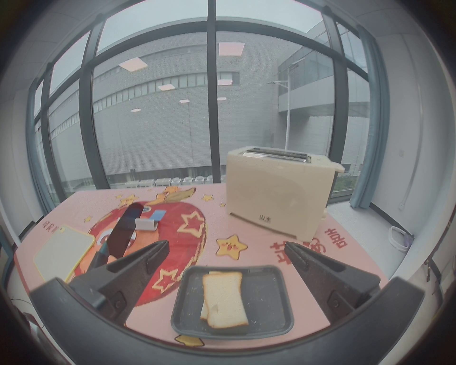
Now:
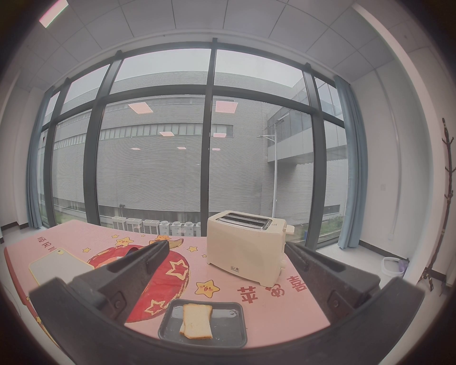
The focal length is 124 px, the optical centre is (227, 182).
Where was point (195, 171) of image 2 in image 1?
[202, 124]
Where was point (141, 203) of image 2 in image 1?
[149, 166]
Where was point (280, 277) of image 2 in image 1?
[318, 229]
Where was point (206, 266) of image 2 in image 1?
[226, 218]
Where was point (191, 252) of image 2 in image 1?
[206, 202]
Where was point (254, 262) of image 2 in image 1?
[292, 208]
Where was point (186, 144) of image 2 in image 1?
[189, 97]
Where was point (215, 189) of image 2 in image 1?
[224, 142]
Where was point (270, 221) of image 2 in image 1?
[308, 157]
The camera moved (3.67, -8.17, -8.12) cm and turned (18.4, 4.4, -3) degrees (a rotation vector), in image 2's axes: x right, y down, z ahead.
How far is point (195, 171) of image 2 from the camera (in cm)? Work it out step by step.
Match in image 1: (202, 124)
Lens distortion: too large to triangulate
Depth by eye ~ 128.8 cm
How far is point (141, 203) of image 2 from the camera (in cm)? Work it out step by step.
Match in image 1: (149, 166)
Lens distortion: too large to triangulate
Depth by eye ~ 122.9 cm
